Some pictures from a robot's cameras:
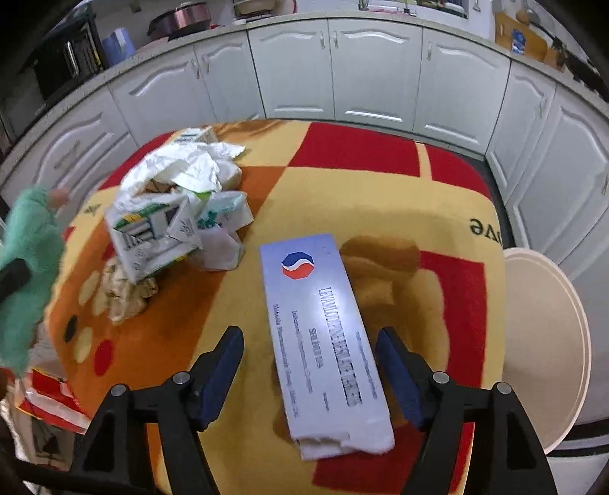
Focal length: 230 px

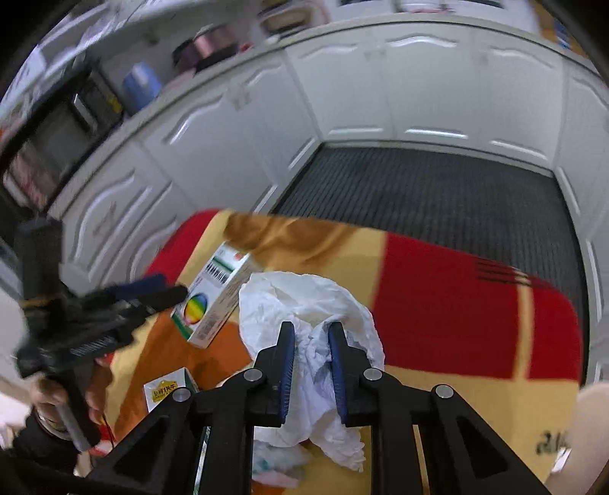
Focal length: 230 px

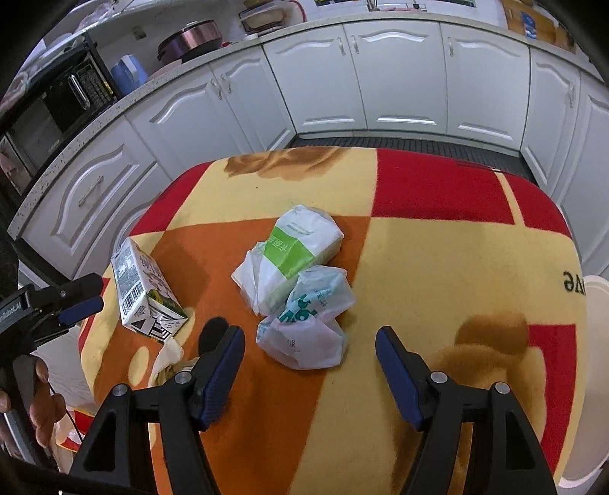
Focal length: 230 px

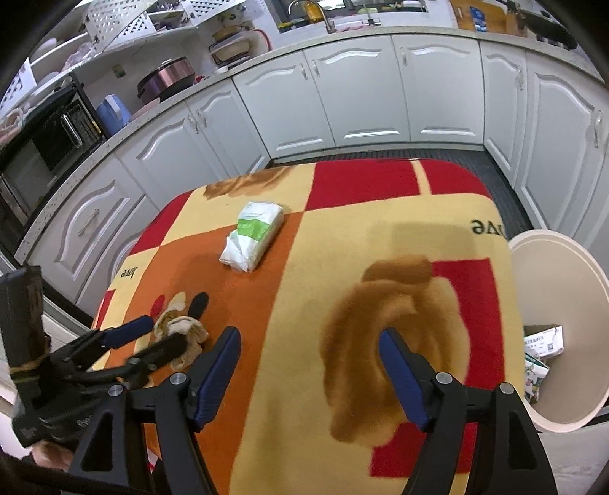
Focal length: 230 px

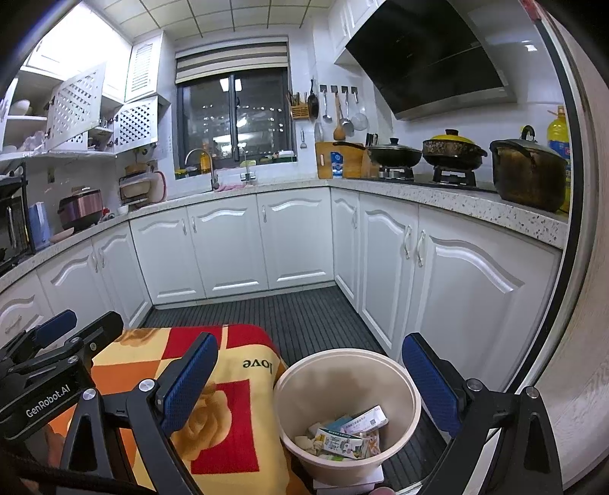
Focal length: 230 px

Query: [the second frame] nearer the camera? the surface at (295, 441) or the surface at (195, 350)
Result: the surface at (295, 441)
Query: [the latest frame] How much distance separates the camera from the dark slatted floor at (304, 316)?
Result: 54.2 inches
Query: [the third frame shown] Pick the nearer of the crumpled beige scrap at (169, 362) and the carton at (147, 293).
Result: the crumpled beige scrap
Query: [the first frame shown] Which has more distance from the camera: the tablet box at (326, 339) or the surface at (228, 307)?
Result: the surface at (228, 307)
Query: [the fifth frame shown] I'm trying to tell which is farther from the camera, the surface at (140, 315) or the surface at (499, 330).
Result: the surface at (140, 315)
